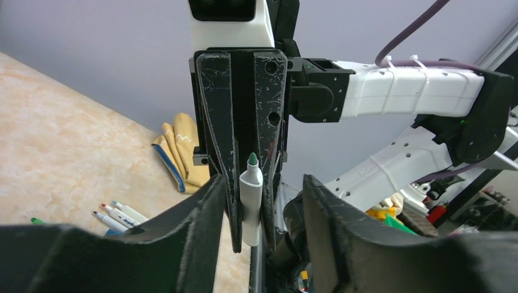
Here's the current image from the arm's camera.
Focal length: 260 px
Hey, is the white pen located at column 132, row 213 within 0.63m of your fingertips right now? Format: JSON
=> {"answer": true}
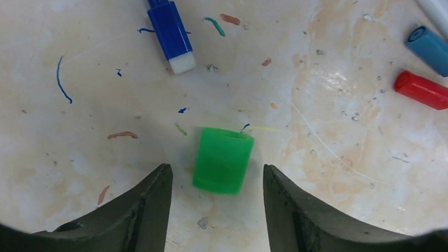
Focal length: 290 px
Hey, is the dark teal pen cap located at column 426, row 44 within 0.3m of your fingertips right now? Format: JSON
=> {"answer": true}
